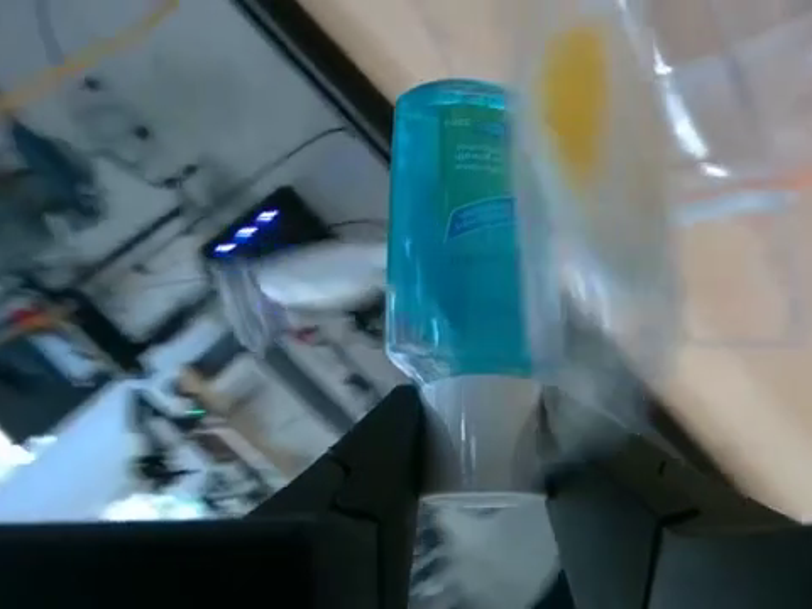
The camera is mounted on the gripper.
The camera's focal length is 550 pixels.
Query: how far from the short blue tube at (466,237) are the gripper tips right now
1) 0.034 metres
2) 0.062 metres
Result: 1
